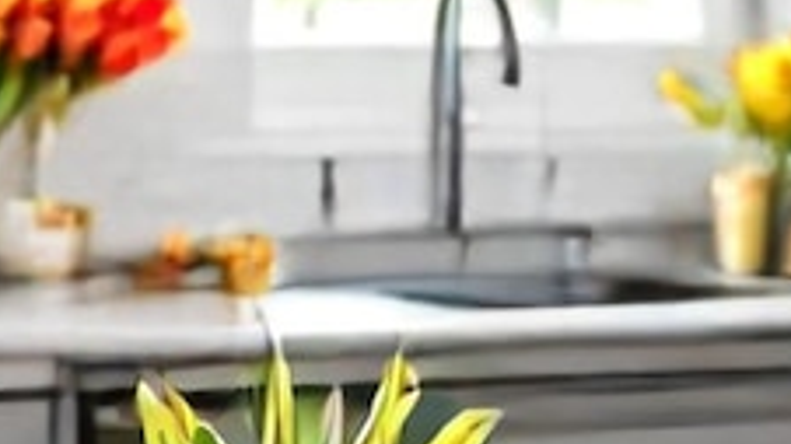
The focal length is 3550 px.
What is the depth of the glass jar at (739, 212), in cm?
517.6
